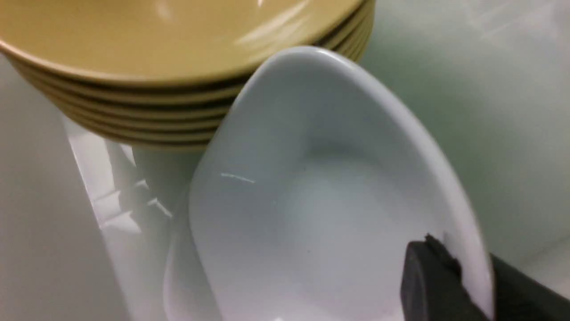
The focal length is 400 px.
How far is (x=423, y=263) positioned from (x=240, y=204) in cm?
13.1

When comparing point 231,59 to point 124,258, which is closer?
point 231,59

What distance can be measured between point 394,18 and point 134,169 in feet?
0.913

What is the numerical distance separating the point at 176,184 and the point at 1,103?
204 mm

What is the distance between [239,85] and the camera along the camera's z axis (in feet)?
0.624

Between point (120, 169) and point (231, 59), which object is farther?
point (120, 169)

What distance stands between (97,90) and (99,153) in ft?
0.584

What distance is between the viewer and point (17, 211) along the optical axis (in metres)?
0.325

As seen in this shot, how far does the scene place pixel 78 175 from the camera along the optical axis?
336 mm

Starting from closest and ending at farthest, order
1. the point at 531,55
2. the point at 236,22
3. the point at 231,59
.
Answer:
the point at 231,59, the point at 236,22, the point at 531,55

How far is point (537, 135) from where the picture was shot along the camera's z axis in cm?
32.0

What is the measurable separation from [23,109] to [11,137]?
0.030 m

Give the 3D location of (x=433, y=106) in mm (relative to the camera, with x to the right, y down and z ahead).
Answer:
(119, -52, 342)

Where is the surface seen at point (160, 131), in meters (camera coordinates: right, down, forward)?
(-0.070, -0.019, 0.213)

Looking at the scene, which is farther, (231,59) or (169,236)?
(169,236)

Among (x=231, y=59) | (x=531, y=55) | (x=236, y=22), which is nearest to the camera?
(x=231, y=59)

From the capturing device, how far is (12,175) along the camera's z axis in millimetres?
341

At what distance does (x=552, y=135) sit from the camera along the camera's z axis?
0.319m

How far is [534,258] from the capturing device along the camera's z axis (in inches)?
10.84

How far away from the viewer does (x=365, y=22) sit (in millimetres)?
231

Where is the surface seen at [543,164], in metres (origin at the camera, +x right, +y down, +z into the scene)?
(0.189, -0.003, 0.308)

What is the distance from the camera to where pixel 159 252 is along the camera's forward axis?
29.8cm

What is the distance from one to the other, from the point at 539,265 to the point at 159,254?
265 millimetres
